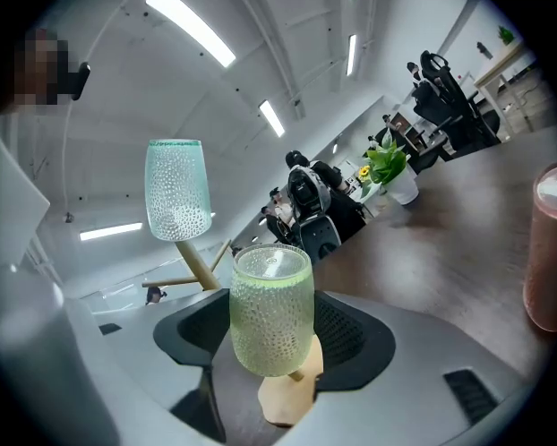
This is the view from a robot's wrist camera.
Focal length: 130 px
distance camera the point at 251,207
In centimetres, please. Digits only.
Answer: 473.7
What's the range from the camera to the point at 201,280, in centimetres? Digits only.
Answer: 15.0
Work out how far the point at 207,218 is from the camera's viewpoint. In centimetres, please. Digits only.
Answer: 14.9
